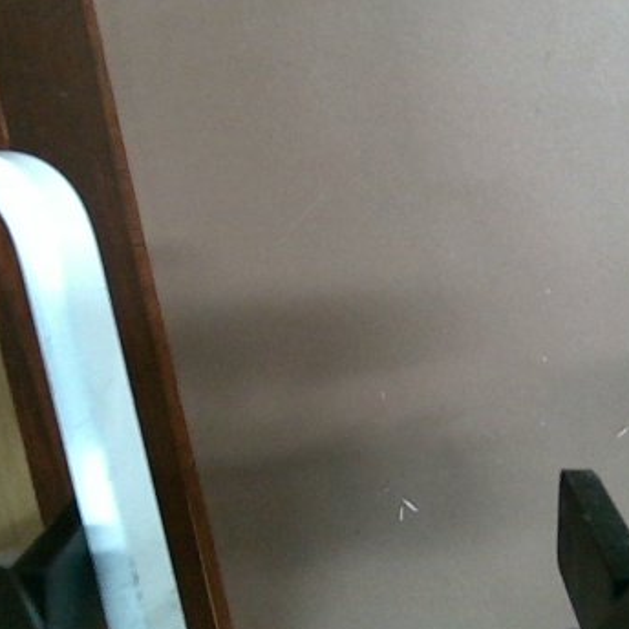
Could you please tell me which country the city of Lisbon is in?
Lisbon is in Portugal.
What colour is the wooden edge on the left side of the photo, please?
Dark reddish brown
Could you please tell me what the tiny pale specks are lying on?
The greyish-brown flat surface
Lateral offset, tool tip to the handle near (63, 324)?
left 4.4 cm
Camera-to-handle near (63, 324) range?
11.6 cm
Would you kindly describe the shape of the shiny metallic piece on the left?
It is a long, smooth bar with a rounded bend at its upper end.
